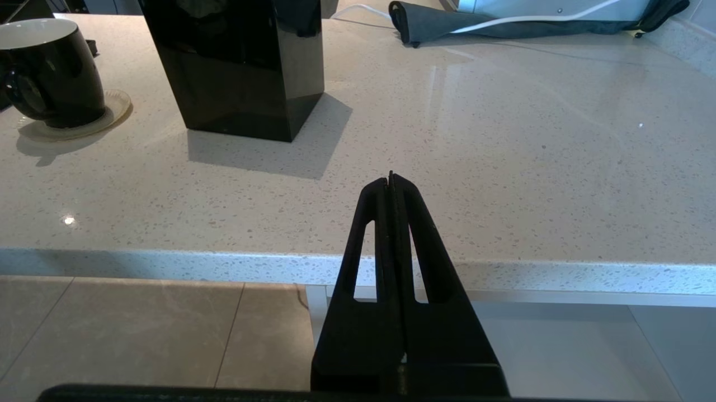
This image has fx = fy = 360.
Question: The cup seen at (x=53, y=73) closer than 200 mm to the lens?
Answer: No

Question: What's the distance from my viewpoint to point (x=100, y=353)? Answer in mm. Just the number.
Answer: 1112

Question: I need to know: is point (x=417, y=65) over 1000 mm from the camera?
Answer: No

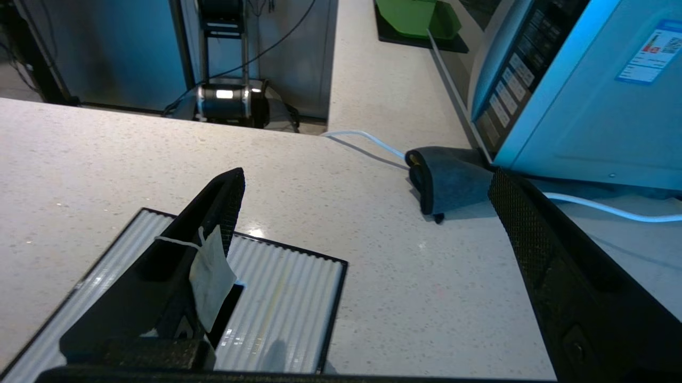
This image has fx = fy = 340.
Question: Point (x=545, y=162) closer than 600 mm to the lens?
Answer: Yes

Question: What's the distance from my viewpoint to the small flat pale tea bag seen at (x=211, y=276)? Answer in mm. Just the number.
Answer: 91

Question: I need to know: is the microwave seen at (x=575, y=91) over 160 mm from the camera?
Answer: Yes

